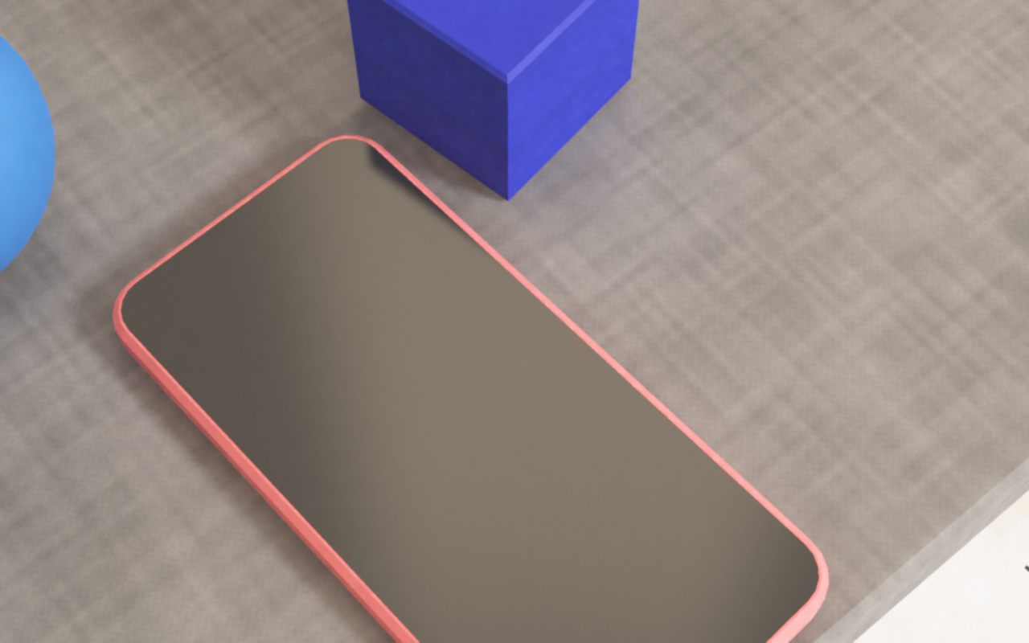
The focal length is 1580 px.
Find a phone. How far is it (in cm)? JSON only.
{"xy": [453, 426], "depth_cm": 31.1}
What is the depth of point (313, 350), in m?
0.319
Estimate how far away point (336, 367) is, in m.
0.317
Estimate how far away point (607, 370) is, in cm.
31.7
